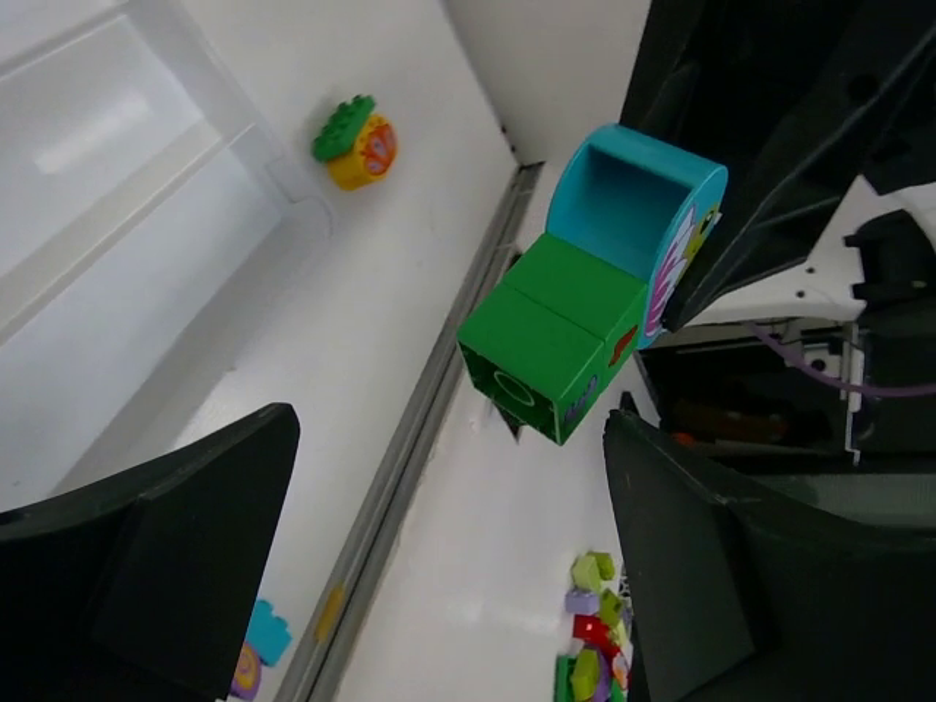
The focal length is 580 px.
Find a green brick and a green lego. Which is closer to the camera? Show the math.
Green brick: at (537, 364), depth: about 13.3 cm
Green lego: at (337, 138), depth: about 42.4 cm
Compare the depths: 13.3 < 42.4
Closer to the camera: green brick
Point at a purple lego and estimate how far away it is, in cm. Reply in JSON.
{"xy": [579, 600], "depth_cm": 70.4}
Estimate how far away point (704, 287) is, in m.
0.172
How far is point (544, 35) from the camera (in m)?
0.680
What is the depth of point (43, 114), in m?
0.276
